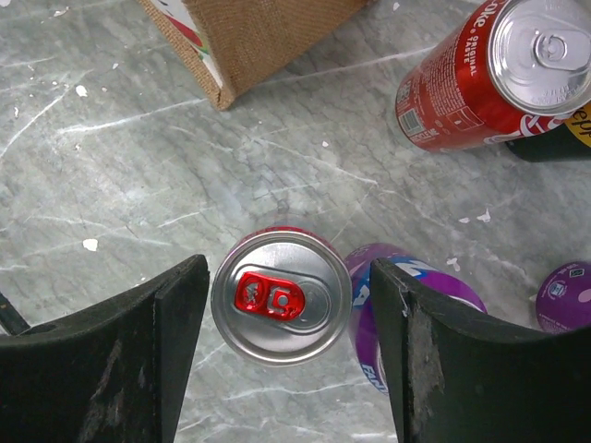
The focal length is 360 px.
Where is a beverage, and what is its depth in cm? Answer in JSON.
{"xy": [282, 283], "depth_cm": 13.0}
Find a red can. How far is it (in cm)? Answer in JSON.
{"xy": [505, 78], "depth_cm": 14.8}
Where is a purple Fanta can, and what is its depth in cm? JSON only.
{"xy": [362, 325], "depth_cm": 17.0}
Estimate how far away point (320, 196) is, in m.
0.262
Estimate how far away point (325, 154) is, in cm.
25.9
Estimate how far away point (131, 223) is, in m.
0.257
